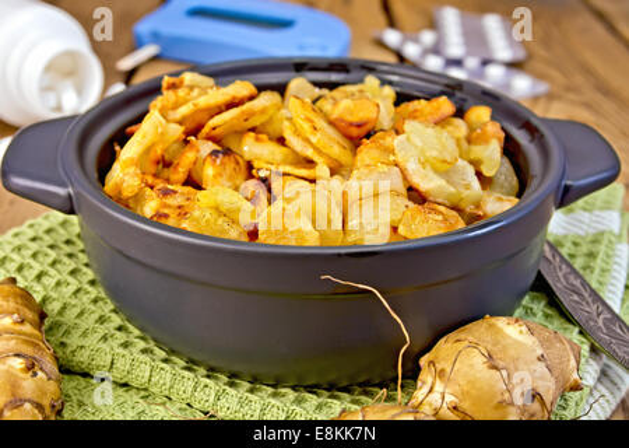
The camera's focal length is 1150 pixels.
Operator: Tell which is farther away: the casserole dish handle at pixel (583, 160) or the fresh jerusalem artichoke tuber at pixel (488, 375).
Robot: The casserole dish handle
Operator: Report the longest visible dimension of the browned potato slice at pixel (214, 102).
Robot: 3.0 cm
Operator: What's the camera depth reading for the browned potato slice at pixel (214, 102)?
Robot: 37.6 cm
